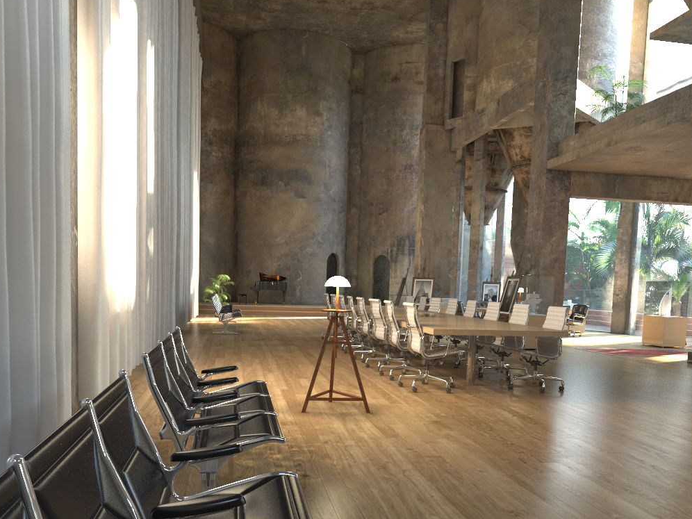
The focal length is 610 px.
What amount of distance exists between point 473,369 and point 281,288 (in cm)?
1742

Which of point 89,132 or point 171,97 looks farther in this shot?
point 171,97

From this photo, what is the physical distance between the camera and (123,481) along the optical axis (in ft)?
5.88

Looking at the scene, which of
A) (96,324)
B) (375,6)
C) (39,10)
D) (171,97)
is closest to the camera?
(39,10)

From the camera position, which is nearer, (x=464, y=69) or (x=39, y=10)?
(x=39, y=10)

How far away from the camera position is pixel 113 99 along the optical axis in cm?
618

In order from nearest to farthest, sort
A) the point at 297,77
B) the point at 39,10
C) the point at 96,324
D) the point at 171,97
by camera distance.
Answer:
the point at 39,10, the point at 96,324, the point at 171,97, the point at 297,77

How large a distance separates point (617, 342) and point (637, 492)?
12.8 metres

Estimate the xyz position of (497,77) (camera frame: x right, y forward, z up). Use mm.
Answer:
(4198, 17777, 5000)

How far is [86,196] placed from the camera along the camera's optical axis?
5492 millimetres

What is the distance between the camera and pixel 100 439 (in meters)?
1.73

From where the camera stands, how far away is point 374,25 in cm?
2573

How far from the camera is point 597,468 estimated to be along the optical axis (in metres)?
4.03

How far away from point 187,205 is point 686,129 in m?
10.6

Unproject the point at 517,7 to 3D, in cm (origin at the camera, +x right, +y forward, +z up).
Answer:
(460, 1743, 670)

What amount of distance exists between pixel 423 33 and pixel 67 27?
77.6ft

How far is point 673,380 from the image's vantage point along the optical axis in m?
8.57

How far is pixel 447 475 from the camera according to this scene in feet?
12.4

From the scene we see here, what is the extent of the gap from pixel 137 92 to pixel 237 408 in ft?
17.4

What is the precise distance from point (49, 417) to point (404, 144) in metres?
24.5

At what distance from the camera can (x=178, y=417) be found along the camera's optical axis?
10.3ft

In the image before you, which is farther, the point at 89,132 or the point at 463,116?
the point at 463,116

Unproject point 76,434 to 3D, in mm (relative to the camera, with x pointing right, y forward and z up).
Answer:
(-701, 1539, -452)
